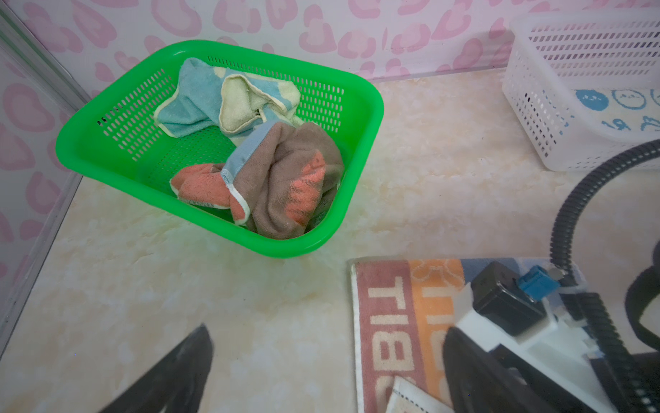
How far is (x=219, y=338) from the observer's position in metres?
0.270

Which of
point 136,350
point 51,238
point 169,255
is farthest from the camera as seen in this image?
point 51,238

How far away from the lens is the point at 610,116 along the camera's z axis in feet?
1.296

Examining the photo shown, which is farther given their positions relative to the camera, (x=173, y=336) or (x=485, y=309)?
(x=173, y=336)

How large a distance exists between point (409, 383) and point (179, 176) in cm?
36.5

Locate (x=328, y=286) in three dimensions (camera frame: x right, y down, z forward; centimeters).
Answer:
(-0.3, 9.1, 29.6)

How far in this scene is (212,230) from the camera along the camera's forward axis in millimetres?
227

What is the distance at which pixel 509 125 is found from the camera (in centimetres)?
42.1

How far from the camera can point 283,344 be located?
10.54 inches

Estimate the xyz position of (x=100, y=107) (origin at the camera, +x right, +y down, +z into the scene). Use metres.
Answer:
(-0.313, -0.126, 0.320)

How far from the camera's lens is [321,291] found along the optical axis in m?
0.293

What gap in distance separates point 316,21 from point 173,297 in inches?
17.99

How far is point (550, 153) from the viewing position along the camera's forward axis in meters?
0.353

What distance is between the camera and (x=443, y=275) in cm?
30.1

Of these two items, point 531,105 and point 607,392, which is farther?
point 531,105

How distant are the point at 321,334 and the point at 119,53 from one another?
0.542m

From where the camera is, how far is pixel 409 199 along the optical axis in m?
0.354

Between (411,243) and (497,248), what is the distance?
0.109 m

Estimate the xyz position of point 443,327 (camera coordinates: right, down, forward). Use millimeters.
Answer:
(126, 126, 274)

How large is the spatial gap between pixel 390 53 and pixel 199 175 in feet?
1.397

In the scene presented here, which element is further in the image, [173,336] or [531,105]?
[531,105]

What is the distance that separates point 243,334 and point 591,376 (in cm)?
28.7

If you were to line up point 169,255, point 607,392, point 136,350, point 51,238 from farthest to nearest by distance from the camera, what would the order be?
point 51,238
point 169,255
point 136,350
point 607,392
